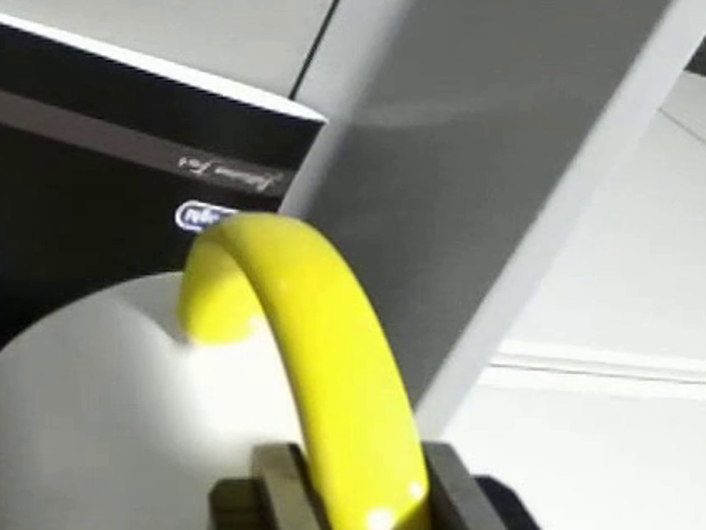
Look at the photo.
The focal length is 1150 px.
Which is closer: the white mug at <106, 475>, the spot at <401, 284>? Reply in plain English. The nearer one is the white mug at <106, 475>.
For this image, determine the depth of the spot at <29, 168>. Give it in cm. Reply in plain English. Somewhere near 24.8 centimeters.
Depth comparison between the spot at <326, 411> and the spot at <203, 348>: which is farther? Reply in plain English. The spot at <203, 348> is further.
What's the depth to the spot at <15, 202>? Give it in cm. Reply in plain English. 25.0 centimeters, roughly.
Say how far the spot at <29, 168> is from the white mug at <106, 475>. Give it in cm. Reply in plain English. Roughly 9.2 centimeters.
